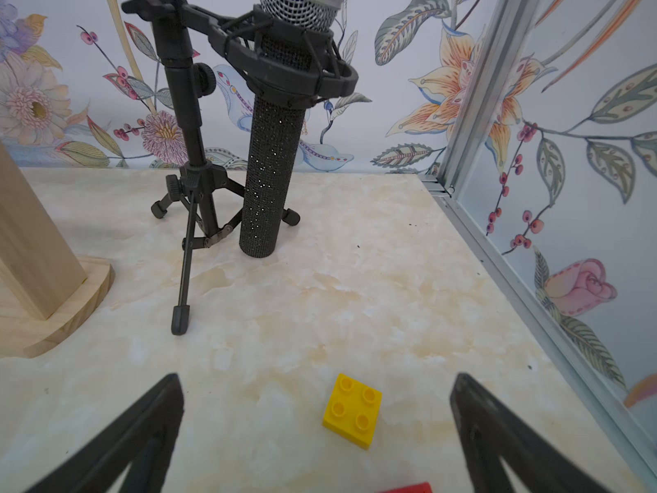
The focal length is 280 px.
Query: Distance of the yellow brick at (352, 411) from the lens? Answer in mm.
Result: About 186 mm.
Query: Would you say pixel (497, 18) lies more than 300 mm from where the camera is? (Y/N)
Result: Y.
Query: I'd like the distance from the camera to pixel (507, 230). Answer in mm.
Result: About 412 mm.
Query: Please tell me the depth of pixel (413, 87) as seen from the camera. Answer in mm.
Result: About 416 mm.
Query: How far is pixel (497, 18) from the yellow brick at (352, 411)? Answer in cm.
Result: About 48.3 cm.
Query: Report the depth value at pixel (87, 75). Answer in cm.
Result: About 35.1 cm.
